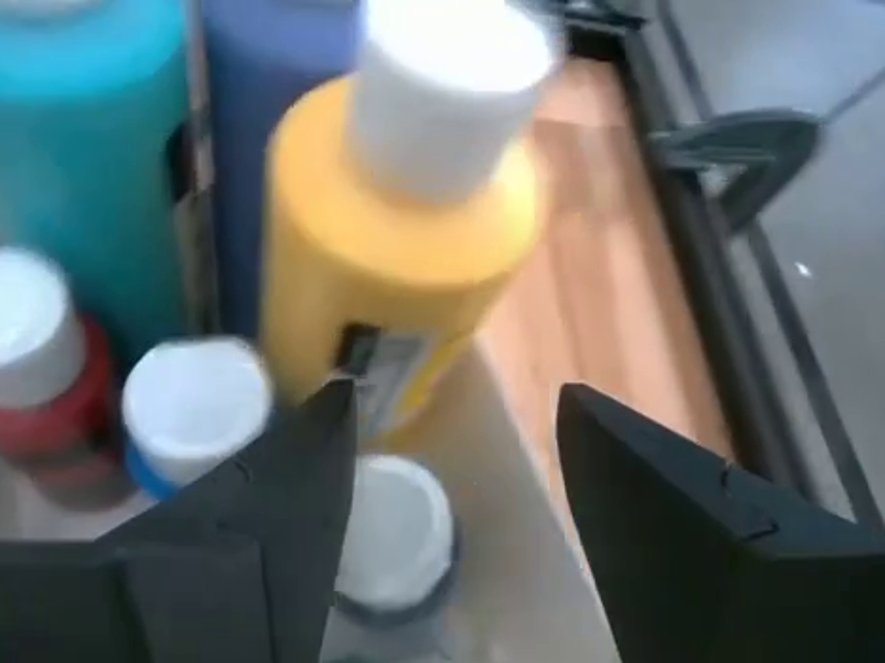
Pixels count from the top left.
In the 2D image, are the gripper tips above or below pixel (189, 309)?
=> Below.
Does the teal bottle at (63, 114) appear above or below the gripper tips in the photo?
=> Above.
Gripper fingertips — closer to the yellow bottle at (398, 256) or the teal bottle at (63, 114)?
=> The yellow bottle.
